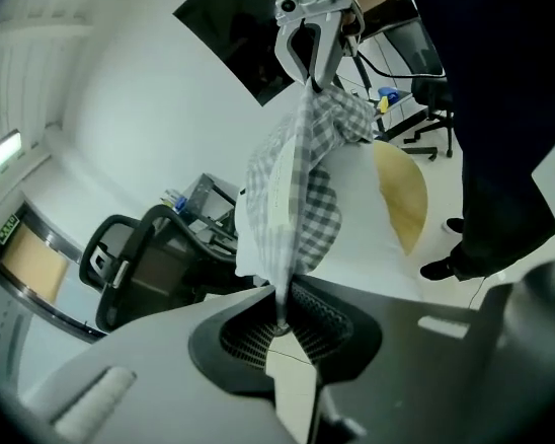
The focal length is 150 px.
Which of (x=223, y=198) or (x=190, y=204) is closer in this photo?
(x=190, y=204)

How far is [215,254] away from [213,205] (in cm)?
115.8

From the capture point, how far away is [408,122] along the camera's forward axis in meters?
1.059

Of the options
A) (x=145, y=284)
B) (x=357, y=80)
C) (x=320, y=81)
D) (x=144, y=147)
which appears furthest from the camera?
(x=144, y=147)

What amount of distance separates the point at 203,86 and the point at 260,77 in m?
0.641

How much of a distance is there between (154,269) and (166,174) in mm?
1347

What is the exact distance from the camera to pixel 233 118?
1.043m

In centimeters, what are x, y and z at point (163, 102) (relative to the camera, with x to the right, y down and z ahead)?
(-95.4, -95.1, 85.8)

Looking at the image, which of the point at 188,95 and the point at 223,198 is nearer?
the point at 188,95

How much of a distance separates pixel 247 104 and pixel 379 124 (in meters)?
1.056

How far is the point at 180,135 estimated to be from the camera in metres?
1.093

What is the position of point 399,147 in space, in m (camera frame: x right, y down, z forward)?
(1.166, -0.677, 1.111)

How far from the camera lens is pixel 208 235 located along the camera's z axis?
2.989ft

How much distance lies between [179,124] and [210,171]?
531 mm

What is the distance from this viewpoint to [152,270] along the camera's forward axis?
45.3cm

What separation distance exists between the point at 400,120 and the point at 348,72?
2.497 ft

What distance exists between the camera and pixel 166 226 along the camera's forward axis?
1.573 feet

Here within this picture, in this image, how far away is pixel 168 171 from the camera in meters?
1.345

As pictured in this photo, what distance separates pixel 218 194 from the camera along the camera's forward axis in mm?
1584

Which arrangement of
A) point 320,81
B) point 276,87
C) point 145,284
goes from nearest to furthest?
point 320,81 < point 145,284 < point 276,87

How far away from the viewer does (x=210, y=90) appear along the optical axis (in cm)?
86.0

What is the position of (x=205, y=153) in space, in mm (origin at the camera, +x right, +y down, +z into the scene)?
(-677, -622, 1252)

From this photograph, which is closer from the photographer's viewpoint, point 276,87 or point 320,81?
point 320,81
